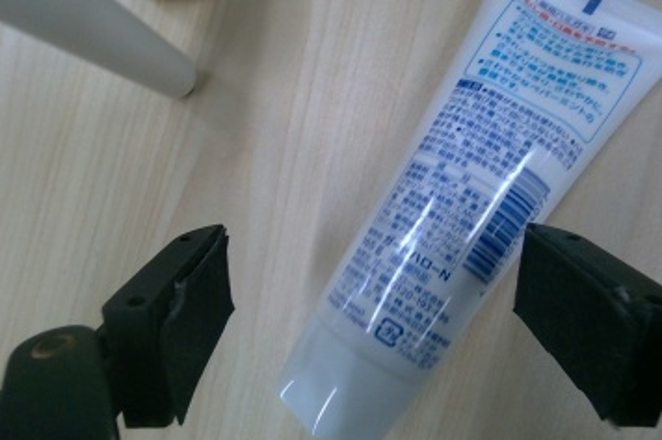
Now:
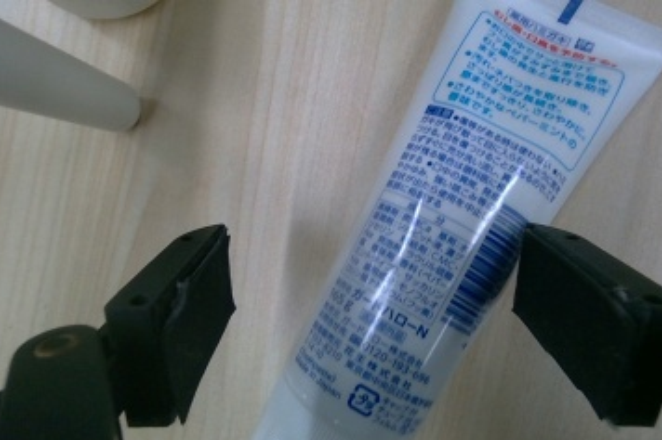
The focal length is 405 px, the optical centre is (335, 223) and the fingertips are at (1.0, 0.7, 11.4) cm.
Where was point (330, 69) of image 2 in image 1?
[369, 49]
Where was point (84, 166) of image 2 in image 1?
[140, 129]
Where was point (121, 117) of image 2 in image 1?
[176, 83]
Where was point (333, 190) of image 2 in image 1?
[366, 158]
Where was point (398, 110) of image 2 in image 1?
[431, 88]
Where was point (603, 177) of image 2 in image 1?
[618, 156]
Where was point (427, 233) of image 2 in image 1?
[454, 189]
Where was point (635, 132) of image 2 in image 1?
[650, 116]
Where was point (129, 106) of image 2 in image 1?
[184, 74]
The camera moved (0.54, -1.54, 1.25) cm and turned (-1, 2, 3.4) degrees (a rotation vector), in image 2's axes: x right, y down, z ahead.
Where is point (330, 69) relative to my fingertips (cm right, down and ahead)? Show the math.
In image 1: (369, 49)
Lens distortion: small
With the camera's turn undone = (369, 49) rotated by (1, -2, -3.4) degrees = (344, 40)
Disparity in y = 40 − 69 = -29 px
Pixels from centre = 40 − 223 = -183 px
Depth = (focal length × move down − pixels from centre × move ahead) / disparity = (405 × (-1.54) − (-183) × 1.25) / (-29) = (-623.7 − (-228.75)) / (-29) = -394.95 / (-29) = 13.6 cm
Right of the camera = (x − centre x) × depth / focal length = (330 − 335) × 13.6 / 405 = -0.2 cm
Down from the camera = (y − centre y) × depth / focal length = (69 − 223) × 13.6 / 405 = -5.2 cm
Offset = (right, down, depth) − fingertips = (-0.2, -5.2, 13.6) − (1.0, 0.7, 11.4) = (-1.2, -5.9, 2.2) cm
Is that point where the fingertips would close? no
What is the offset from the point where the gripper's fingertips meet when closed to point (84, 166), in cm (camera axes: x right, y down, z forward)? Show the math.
In image 1: (140, 129)
Lens distortion: small
With the camera's turn undone = (140, 129) rotated by (1, -2, -3.4) degrees = (116, 132)
Disparity in y = 132 − 166 = -34 px
Pixels from centre = 132 − 223 = -91 px
Depth = (focal length × move down − pixels from centre × move ahead) / disparity = (405 × (-1.54) − (-91) × 1.25) / (-34) = (-623.7 − (-113.75)) / (-34) = -509.95 / (-34) = 15.0 cm
Right of the camera = (x − centre x) × depth / focal length = (84 − 335) × 15.0 / 405 = -9.3 cm
Down from the camera = (y − centre y) × depth / focal length = (166 − 223) × 15.0 / 405 = -2.1 cm
Offset = (right, down, depth) − fingertips = (-9.3, -2.1, 15.0) − (1.0, 0.7, 11.4) = (-10.3, -2.8, 3.6) cm
Is that point where the fingertips would close? no
